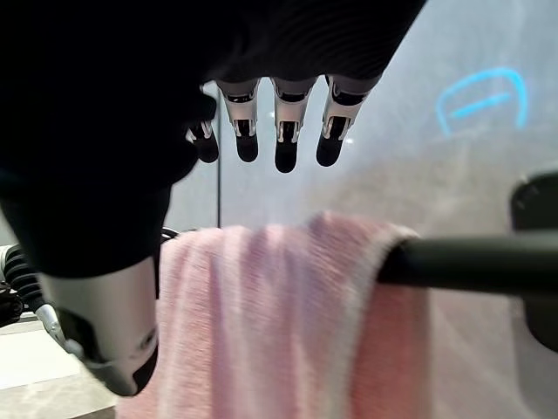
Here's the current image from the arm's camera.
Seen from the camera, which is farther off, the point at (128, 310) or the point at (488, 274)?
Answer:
The point at (488, 274)
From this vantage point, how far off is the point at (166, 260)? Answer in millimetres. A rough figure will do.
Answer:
167 mm
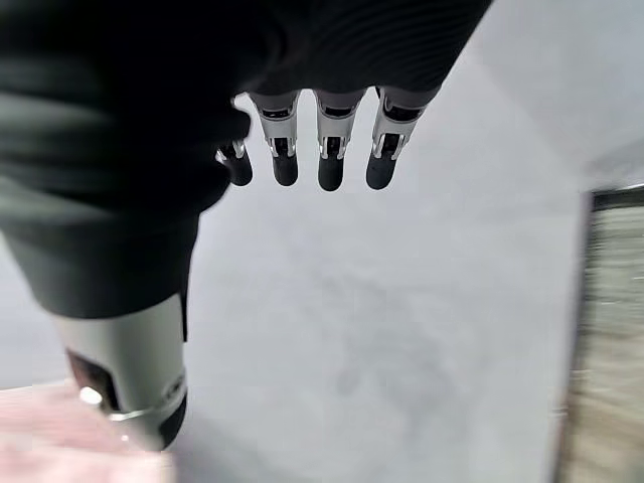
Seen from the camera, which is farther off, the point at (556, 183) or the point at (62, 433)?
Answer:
The point at (556, 183)
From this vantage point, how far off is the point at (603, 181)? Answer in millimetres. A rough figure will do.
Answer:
580 mm
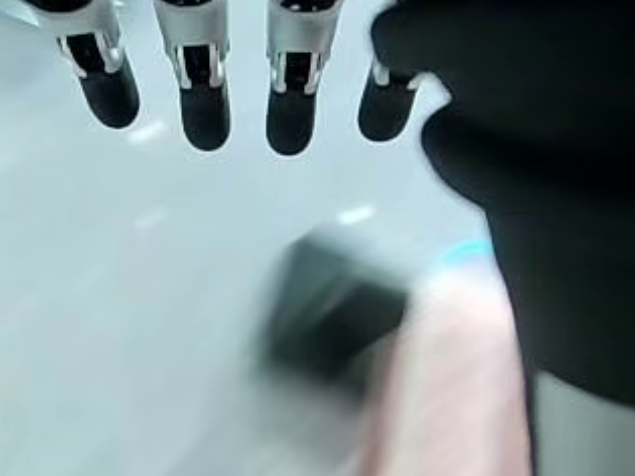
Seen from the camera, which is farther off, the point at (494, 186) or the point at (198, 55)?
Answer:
The point at (198, 55)
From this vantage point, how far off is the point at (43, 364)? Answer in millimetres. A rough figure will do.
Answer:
266 mm
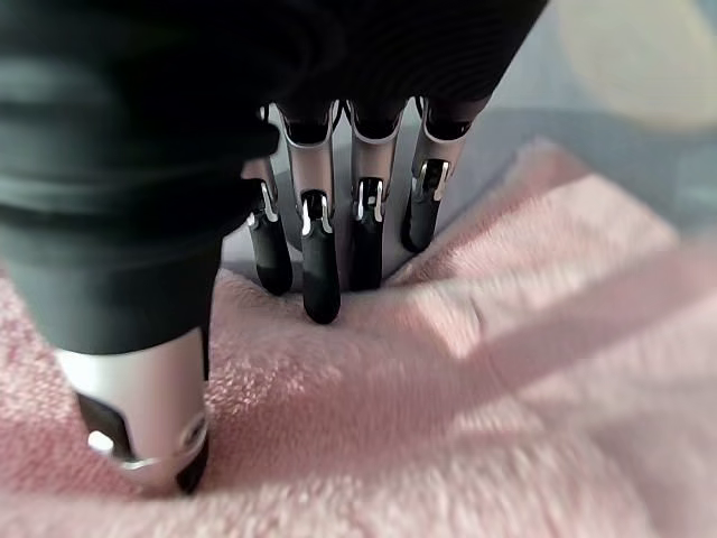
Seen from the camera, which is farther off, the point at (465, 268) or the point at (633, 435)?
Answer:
The point at (465, 268)
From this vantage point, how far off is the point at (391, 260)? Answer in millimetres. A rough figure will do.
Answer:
164 mm
